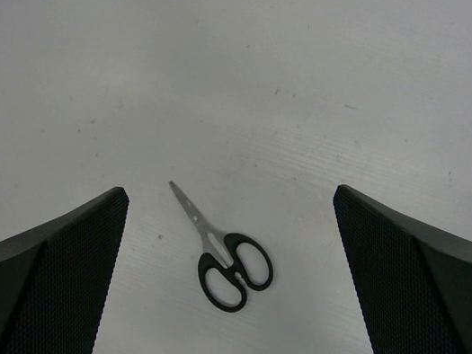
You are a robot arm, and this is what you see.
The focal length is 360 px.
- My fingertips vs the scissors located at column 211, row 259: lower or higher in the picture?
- Higher.
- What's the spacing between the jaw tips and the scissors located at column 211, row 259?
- Roughly 159 mm.
